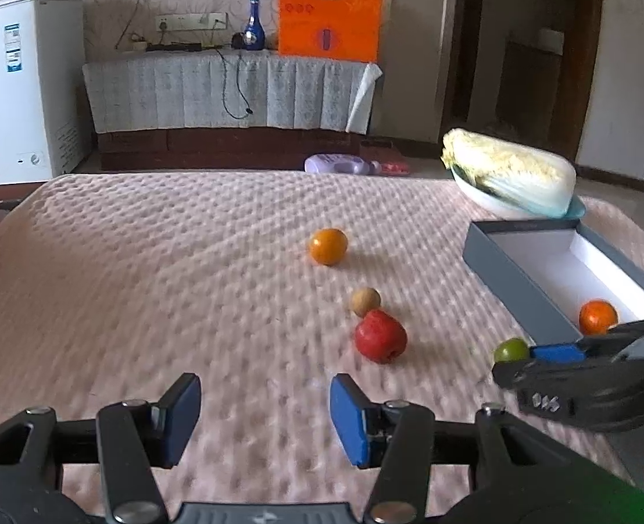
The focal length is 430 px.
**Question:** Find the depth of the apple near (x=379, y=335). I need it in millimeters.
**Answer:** The apple near (x=379, y=335) sits about 283 millimeters away.

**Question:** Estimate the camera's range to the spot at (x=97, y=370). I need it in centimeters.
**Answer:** Depth: 25 centimeters.

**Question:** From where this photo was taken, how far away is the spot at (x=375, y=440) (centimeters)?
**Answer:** About 10 centimeters.

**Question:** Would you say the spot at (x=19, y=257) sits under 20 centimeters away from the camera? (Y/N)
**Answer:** N

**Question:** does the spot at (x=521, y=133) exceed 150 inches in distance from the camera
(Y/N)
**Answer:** N

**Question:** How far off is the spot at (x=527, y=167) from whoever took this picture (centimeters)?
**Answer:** Maybe 52 centimeters.

